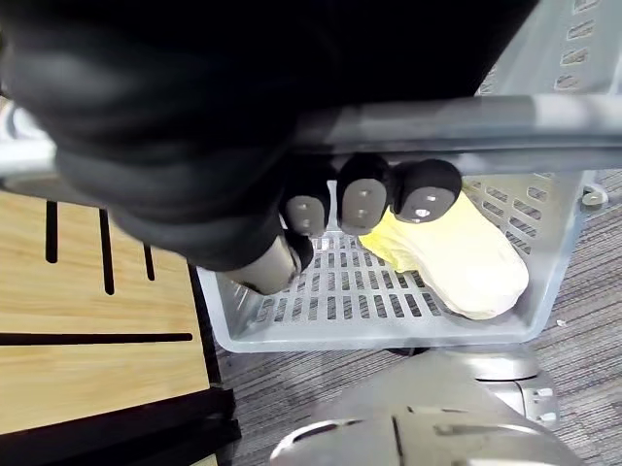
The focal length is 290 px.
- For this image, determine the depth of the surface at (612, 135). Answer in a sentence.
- The z-distance from the camera to the surface at (612, 135) is 8.0 cm.
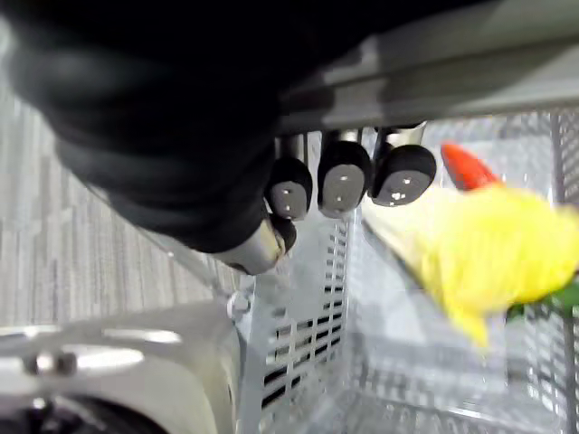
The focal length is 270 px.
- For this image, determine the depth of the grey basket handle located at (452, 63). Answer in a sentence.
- The z-distance from the camera to the grey basket handle located at (452, 63) is 5.2 cm.
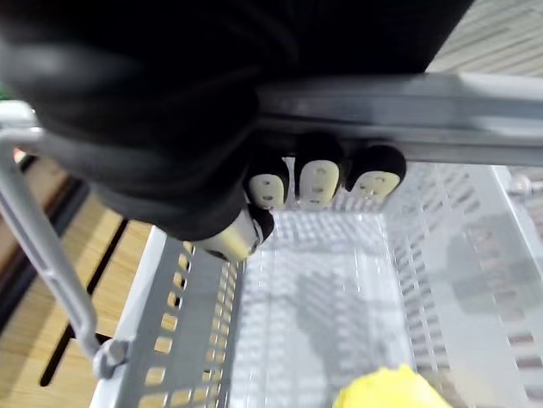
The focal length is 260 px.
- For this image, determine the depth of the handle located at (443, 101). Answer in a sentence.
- The z-distance from the camera to the handle located at (443, 101) is 7.4 cm.
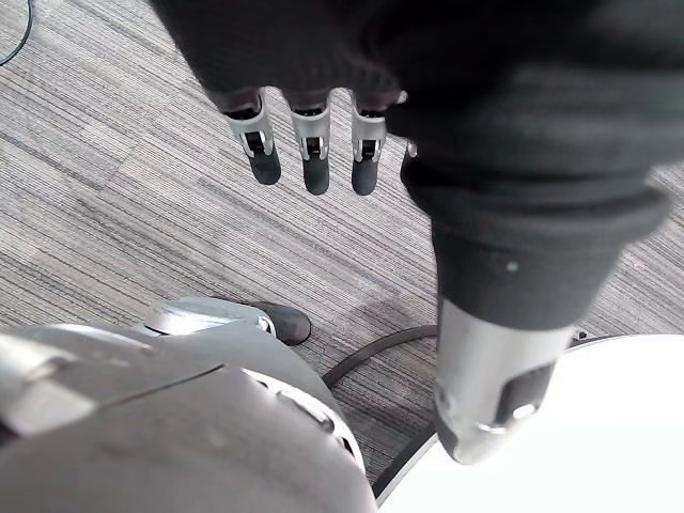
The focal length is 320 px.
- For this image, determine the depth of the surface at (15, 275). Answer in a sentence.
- The z-distance from the camera to the surface at (15, 275) is 57.0 cm.
